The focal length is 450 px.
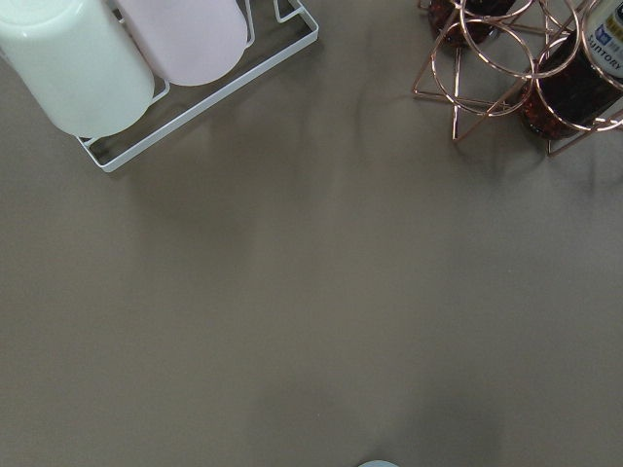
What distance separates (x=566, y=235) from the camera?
40.1 centimetres

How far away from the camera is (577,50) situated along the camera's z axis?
1.057ft

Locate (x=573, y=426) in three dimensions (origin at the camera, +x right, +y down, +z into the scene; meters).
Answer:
(0.215, 0.157, 0.370)

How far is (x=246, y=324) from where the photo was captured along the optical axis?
36.4 centimetres

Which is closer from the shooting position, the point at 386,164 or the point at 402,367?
the point at 402,367

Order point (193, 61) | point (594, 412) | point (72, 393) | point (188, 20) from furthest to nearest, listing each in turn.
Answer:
point (594, 412) → point (72, 393) → point (193, 61) → point (188, 20)

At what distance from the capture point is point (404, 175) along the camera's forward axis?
39.9 cm

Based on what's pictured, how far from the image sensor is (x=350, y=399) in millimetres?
360

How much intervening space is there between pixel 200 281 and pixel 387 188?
7.00 inches

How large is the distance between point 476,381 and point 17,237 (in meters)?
0.389

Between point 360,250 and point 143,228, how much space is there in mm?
181

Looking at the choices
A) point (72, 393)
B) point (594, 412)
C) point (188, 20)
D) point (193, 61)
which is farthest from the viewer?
point (594, 412)

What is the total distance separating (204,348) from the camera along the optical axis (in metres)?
0.358

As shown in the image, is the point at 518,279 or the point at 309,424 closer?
the point at 309,424

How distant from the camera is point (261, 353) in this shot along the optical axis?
36.1 centimetres

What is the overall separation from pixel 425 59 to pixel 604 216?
0.215 metres

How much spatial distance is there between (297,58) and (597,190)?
0.298 meters

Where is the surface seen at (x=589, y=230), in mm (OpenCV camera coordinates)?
(248, -5, 404)

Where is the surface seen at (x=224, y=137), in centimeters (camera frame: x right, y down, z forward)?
(-7.6, -8.5, 39.2)

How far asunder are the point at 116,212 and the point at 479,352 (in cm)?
32.1

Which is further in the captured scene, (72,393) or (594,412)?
(594,412)

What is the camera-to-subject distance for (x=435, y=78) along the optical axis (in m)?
0.398

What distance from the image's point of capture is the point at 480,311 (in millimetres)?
382
